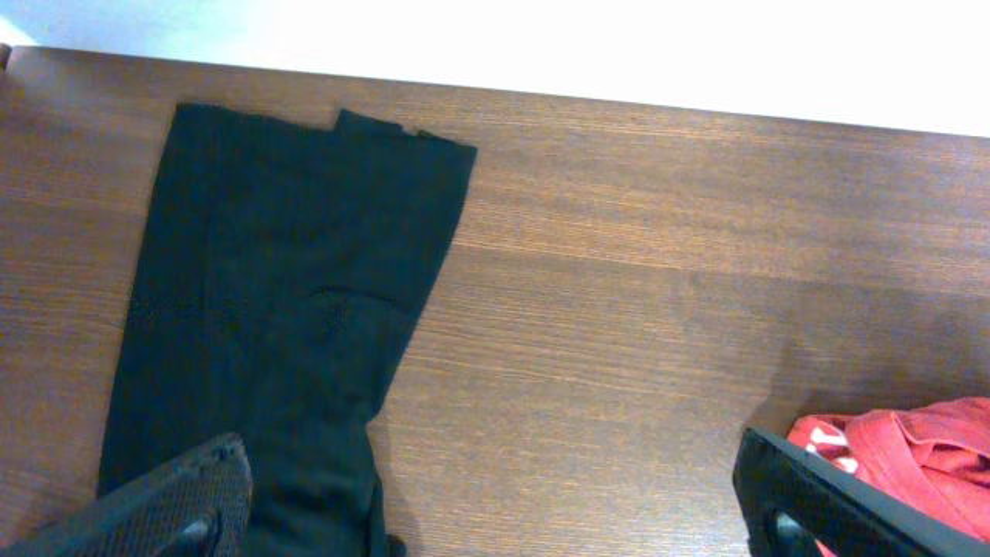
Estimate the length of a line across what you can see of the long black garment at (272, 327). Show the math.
Actual size ≈ 22.5 cm
Edge pixels: (131, 296), (400, 356)
Size in the image = √((400 - 131)² + (356 - 296)²) = 276 px
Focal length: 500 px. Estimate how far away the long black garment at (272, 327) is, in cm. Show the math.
Distance from the camera = focal length · actual size / size in the image = 500 · 22.5 / 276 = 40.8 cm
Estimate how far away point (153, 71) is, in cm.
45.2
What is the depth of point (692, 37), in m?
0.36
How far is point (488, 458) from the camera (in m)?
0.39
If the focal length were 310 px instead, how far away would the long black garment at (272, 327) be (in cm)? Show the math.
Distance from the camera = focal length · actual size / size in the image = 310 · 22.5 / 276 = 25.3 cm
